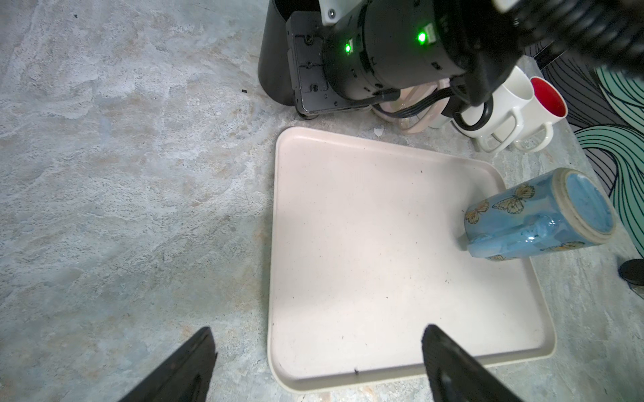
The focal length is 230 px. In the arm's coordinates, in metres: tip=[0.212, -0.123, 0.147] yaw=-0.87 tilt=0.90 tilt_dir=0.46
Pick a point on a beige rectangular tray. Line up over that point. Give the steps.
Beige rectangular tray: pixel (348, 244)
Where the gripper would land: (276, 317)
Offset right in the picture ≈ 0.080 m
Offset up in the picture ≈ 0.074 m
Picture right, in the arm's axes = (cos(yaw), sin(yaw)) = (cos(-0.87), sin(-0.87)) = (0.645, -0.764)
Picture up, in the arm's axes = (-sin(yaw), cos(yaw)) = (0.764, 0.645)
Move = offset right × picture right + offset up × picture up = 0.080 × (0.645, -0.764) + 0.074 × (0.764, 0.645) = (0.108, -0.013) m
Target = tip + move = (0.212, -0.123) + (0.108, -0.013) = (0.320, -0.136) m
Length of the move = √(0.108² + (-0.013)²) = 0.109 m
Lined up before moving (within 0.02 m)? 0.109 ≥ 0.02, so no
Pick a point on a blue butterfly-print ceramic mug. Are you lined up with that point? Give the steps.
Blue butterfly-print ceramic mug: pixel (533, 215)
Where the gripper would land: (276, 317)
Offset right in the picture ≈ 0.271 m
Offset up in the picture ≈ 0.096 m
Picture right, in the arm's axes = (cos(yaw), sin(yaw)) = (cos(-0.87), sin(-0.87)) = (0.645, -0.764)
Picture up, in the arm's axes = (-sin(yaw), cos(yaw)) = (0.764, 0.645)
Move = offset right × picture right + offset up × picture up = 0.271 × (0.645, -0.764) + 0.096 × (0.764, 0.645) = (0.248, -0.145) m
Target = tip + move = (0.212, -0.123) + (0.248, -0.145) = (0.460, -0.268) m
Length of the move = √(0.248² + (-0.145)²) = 0.287 m
Lined up (within 0.02 m)? 0.287 ≥ 0.02, so no
